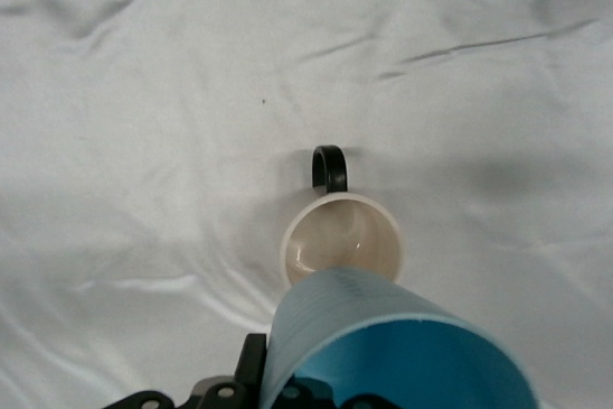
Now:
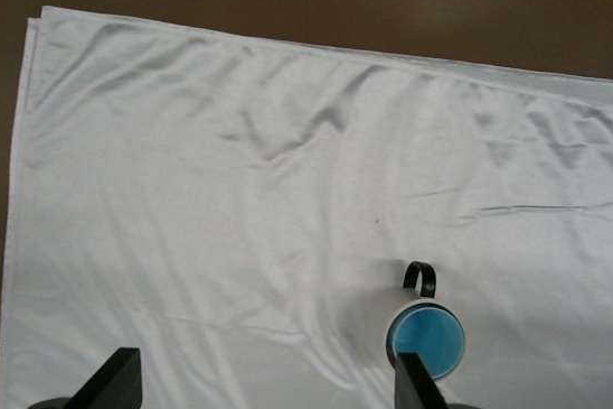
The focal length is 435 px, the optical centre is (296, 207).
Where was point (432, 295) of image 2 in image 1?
[344, 188]
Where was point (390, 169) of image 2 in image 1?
[269, 22]
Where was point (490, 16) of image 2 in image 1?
out of view
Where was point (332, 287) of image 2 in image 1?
[219, 205]
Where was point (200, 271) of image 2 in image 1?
[26, 218]
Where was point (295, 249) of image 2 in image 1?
[155, 162]
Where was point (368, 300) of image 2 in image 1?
[273, 214]
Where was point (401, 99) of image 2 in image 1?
out of view
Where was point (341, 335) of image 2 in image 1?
[245, 267]
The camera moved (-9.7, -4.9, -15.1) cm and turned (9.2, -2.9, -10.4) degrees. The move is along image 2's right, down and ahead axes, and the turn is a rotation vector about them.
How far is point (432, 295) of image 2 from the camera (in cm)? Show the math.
Match in image 1: (344, 188)
Lens distortion: small
Without the rotation = (344, 188) rotated by (-9.2, 2.9, 10.4) degrees = (363, 269)
Shift in x = 363 - 432 = -69 px
Pixels from centre = 363 - 296 = 67 px
Depth = (focal length * move right - pixels from centre * move ahead) / shift = (435 * (-9.7) - 67 * (-15.1)) / (-69) = (-4219.5 - (-1011.7)) / (-69) = -3207.8 / (-69) = 46.5 cm
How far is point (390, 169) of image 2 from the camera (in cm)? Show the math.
Match in image 1: (269, 22)
Lens distortion: small
Without the rotation = (269, 22) rotated by (-9.2, 2.9, 10.4) degrees = (318, 100)
Shift in x = 318 - 390 = -72 px
Pixels from centre = 318 - 296 = 22 px
Depth = (focal length * move right - pixels from centre * move ahead) / shift = (435 * (-9.7) - 22 * (-15.1)) / (-72) = (-4219.5 - (-332.2)) / (-72) = -3887.3 / (-72) = 54.0 cm
